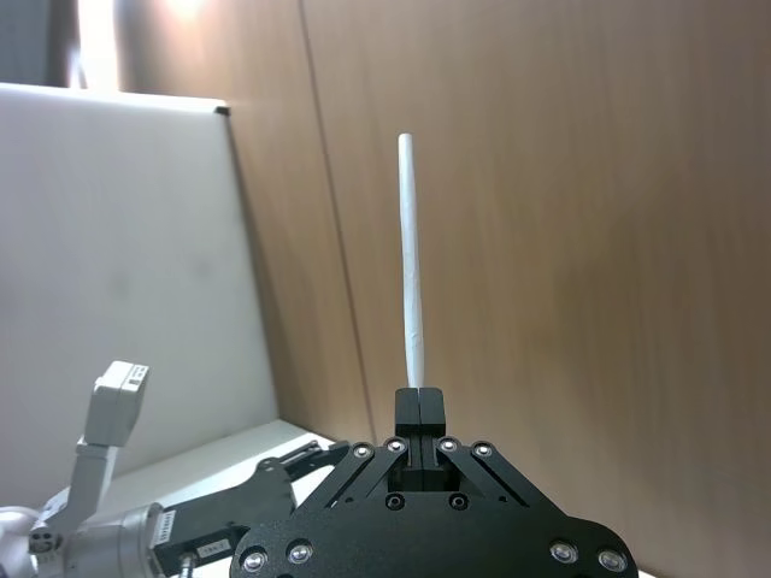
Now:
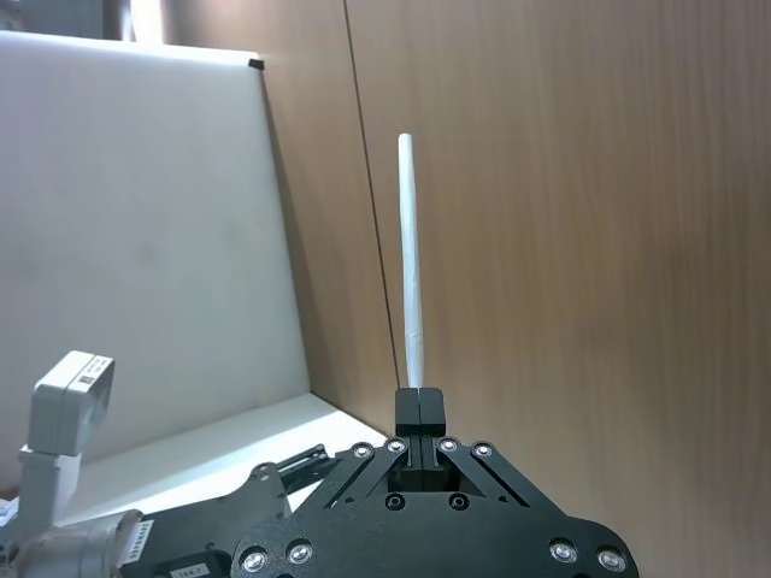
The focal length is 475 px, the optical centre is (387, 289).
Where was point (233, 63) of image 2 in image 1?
[200, 110]
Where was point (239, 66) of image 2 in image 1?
[206, 113]
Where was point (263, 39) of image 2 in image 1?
[228, 87]
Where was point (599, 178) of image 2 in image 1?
[529, 201]
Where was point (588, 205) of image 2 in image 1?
[522, 223]
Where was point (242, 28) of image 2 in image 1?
[207, 78]
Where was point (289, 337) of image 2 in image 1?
[258, 365]
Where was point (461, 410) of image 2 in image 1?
hidden
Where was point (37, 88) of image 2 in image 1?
[13, 133]
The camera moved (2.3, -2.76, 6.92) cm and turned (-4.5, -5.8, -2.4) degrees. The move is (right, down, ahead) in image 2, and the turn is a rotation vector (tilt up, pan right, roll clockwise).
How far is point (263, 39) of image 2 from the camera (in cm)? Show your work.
Match in image 1: (228, 87)
Lens distortion: small
Without the rotation = (228, 87) rotated by (4.5, 5.8, 2.4) degrees = (284, 42)
Disparity in x = 284 - 263 = 21 px
Pixels from centre = 284 - 387 = -103 px
Depth = (focal length × move right - pixels from centre × move ahead) / disparity = (475 × 2.3 - (-103) × 6.92) / 21 = (1092.5 - (-712.76)) / 21 = 1805.26 / 21 = 86.0 cm
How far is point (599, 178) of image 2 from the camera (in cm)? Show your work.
Match in image 1: (529, 201)
Lens distortion: small
Without the rotation = (529, 201) rotated by (4.5, 5.8, 2.4) degrees = (591, 165)
Disparity in y = 165 - 178 = -13 px
Pixels from centre = 165 - 289 = -124 px
Depth = (focal length × move down - pixels from centre × move ahead) / disparity = (475 × (-2.76) - (-124) × 6.92) / (-13) = (-1311 - (-858.08)) / (-13) = -452.92 / (-13) = 34.8 cm
